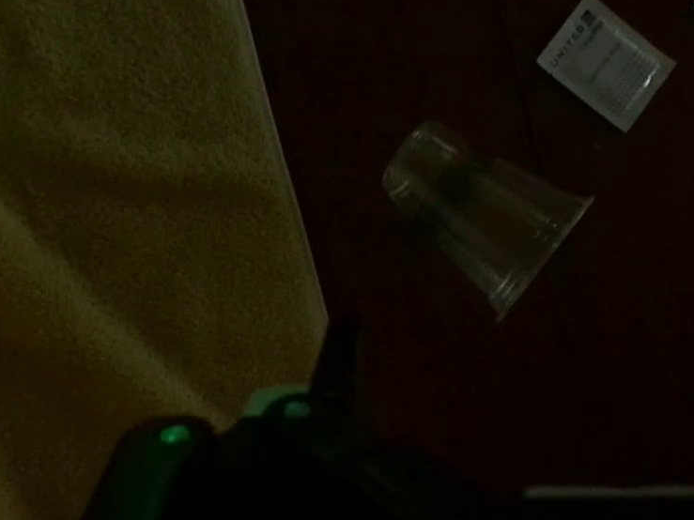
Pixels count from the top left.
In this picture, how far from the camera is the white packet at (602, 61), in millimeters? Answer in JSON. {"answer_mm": 472}
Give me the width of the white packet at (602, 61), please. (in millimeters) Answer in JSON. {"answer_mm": 78}
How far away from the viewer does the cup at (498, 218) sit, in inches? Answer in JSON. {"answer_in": 16.0}
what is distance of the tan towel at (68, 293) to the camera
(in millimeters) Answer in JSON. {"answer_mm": 415}
